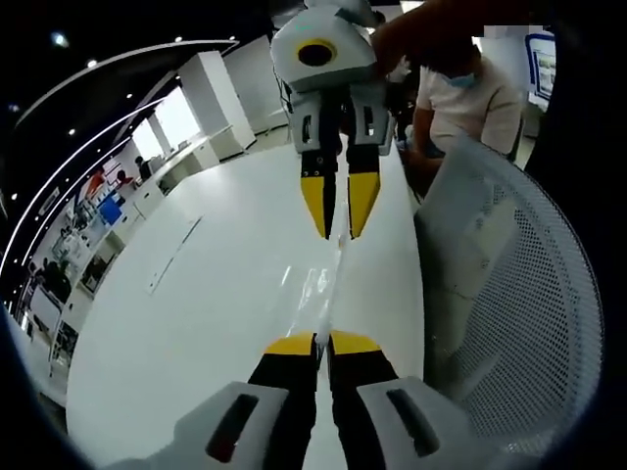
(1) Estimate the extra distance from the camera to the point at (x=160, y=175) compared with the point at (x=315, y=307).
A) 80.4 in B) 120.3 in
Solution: A
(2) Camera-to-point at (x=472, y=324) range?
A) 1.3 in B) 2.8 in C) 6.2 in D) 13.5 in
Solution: C
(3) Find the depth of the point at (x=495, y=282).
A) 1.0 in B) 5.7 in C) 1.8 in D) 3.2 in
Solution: B
